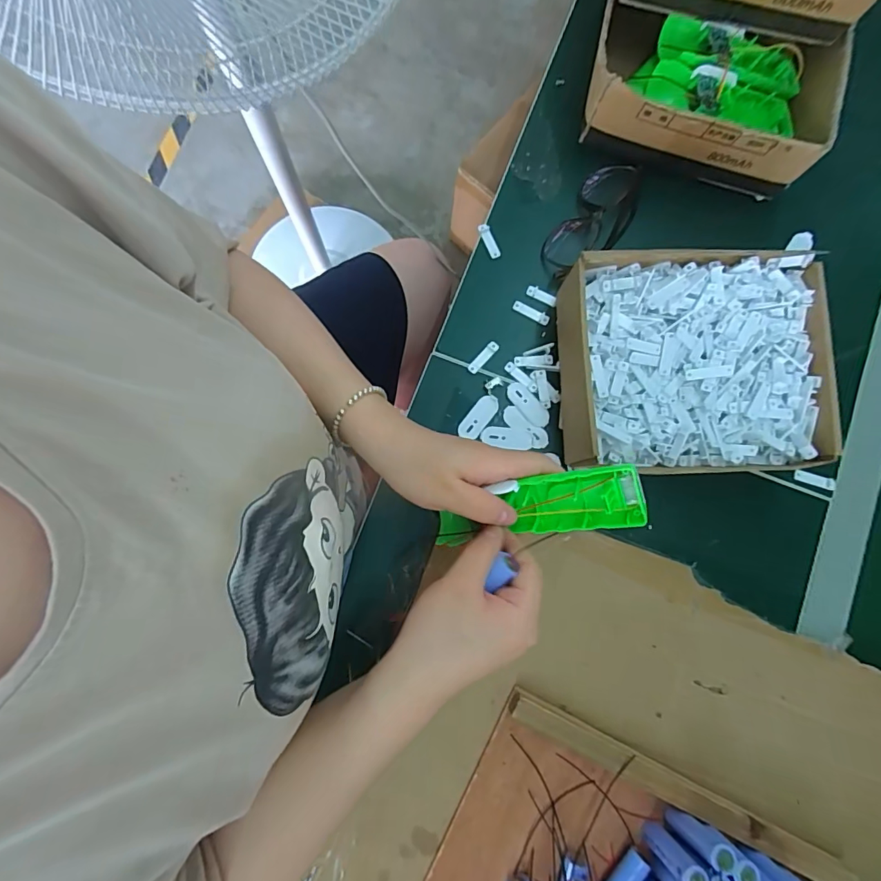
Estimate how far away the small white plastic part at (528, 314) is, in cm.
46.7
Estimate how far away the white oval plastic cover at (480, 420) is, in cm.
45.1
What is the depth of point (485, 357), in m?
0.456
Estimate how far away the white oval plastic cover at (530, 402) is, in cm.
45.3
